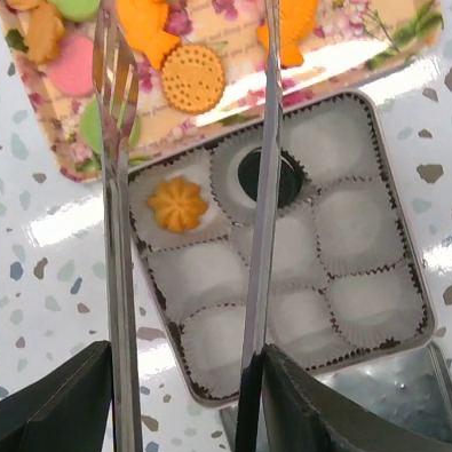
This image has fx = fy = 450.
Hey, how wide's the orange flower cookie near (177, 206)?
Options: 1.5 inches | 0.9 inches

1.5 inches

I need the actual distance from the green cookie near (89, 119) to the floral tray near (361, 39), not the on-screen one.
Options: 8.2 inches | 27.4 inches | 49.9 inches | 15.0 inches

8.2 inches

camera to the floral tray near (361, 39) distance pls
Options: 23.8 inches | 12.6 inches

12.6 inches

